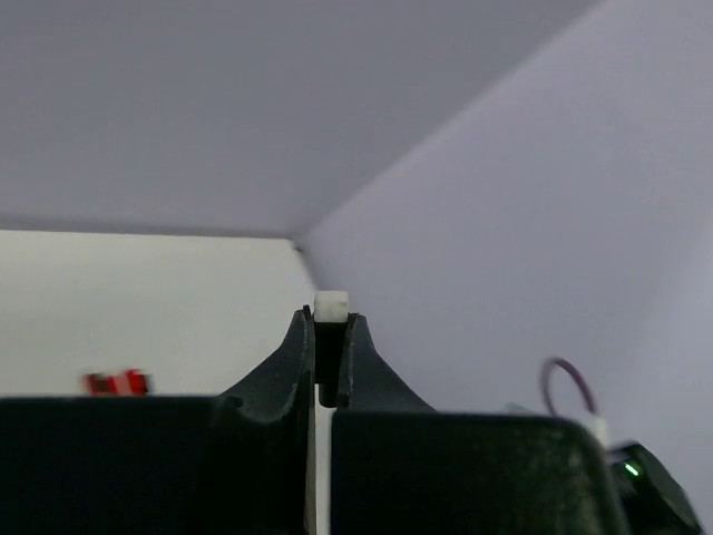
Let me know the depth of pixel <684, 504>. In cm, please. No need to be exact.
Answer: 33 centimeters
Camera distance of pixel <241, 332> (cm)? No need to be exact.
Answer: 70 centimeters
Distance, pixel <645, 263> to pixel <393, 444> (cm)? No need to be exact.
Answer: 80 centimeters
Say whether pixel <645, 263> is located less than 100 centimeters from the camera that shot this.
Answer: yes
How far does the camera sit from pixel <62, 149> (cm)? No need to be exact.
Answer: 45 centimeters
Give the depth of pixel <236, 219> relative to the camera. In cm, please. No need to be exact.
Answer: 78 centimeters
Less than 7 centimeters between the lens and pixel <393, 444>?
Answer: yes
depth of pixel <222, 20>
In cm, please. No need to be exact.
Answer: 41 centimeters
